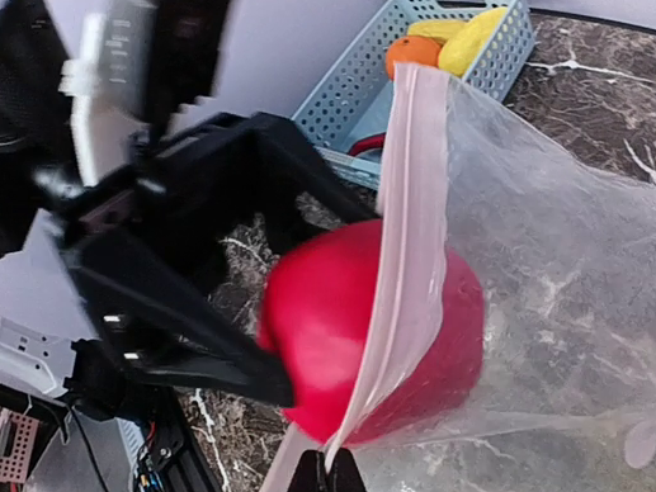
[request] Estimate the true distance between the surface at column 463, row 377 and the surface at column 428, row 312.
[1] 0.038 m [2] 0.080 m
[reply] [1] 0.038 m
[request] Pick the nearer of the surface at column 607, row 110 and the surface at column 152, row 264.
[1] the surface at column 152, row 264 [2] the surface at column 607, row 110
[reply] [1] the surface at column 152, row 264
[request] I need to know: is the surface at column 189, row 424 nearer the camera than the surface at column 428, row 312 is?
[1] No [2] Yes
[reply] [1] No
[request] Figure out whether the surface at column 515, row 466 or the surface at column 29, row 247 is nearer the camera.
[1] the surface at column 515, row 466 [2] the surface at column 29, row 247
[reply] [1] the surface at column 515, row 466
[request] Distance from the surface at column 189, row 424 to the surface at column 152, row 264?
[1] 4.276 m [2] 0.436 m [3] 1.997 m [4] 0.933 m
[reply] [2] 0.436 m
[request] How much distance separates the camera from the surface at column 463, row 377?
[1] 0.045 m [2] 0.131 m [3] 0.225 m [4] 0.076 m
[reply] [2] 0.131 m
